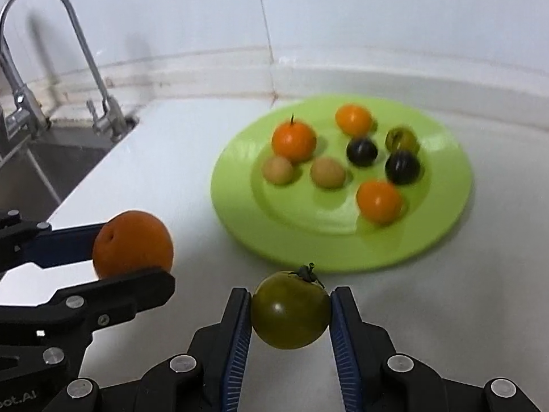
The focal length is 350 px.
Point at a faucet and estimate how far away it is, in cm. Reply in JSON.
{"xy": [113, 121], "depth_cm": 43.6}
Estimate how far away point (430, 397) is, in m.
0.062
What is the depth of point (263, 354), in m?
0.199
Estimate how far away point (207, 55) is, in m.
0.431
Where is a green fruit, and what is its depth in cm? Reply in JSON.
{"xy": [289, 306], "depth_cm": 10.8}
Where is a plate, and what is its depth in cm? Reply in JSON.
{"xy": [299, 224], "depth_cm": 26.4}
